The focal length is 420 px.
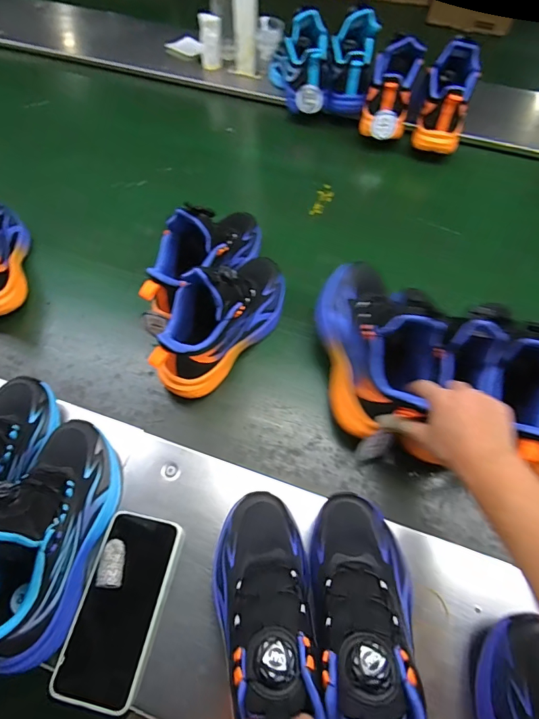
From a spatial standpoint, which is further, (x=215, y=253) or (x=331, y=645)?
(x=215, y=253)

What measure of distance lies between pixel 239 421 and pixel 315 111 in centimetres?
66.9

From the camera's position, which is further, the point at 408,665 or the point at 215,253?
the point at 215,253

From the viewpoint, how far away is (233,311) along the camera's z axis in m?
0.500

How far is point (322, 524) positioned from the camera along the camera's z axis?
40.7cm

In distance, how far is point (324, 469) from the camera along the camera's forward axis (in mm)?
504

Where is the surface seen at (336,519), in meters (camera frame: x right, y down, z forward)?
(0.065, 0.155, 0.402)

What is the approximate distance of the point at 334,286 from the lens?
559 mm

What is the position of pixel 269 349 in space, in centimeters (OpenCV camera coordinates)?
(0.0, -1.4, 59.6)

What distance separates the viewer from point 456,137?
77.9cm

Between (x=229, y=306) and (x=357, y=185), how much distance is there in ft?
1.903

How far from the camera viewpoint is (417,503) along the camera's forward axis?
0.499 meters

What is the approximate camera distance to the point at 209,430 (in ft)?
1.769

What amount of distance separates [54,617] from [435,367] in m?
0.449

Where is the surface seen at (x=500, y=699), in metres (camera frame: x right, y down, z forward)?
(0.196, 0.288, 0.354)

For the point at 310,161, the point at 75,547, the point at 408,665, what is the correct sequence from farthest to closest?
the point at 310,161 > the point at 75,547 > the point at 408,665

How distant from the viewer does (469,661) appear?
40.5cm

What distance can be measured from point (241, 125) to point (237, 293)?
0.666 m

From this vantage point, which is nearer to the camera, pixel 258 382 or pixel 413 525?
pixel 413 525

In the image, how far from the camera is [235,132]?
1.002 metres

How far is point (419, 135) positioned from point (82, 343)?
2.395 ft

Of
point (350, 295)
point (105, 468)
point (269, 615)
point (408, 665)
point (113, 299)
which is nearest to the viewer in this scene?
point (408, 665)

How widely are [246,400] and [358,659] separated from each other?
0.317 meters
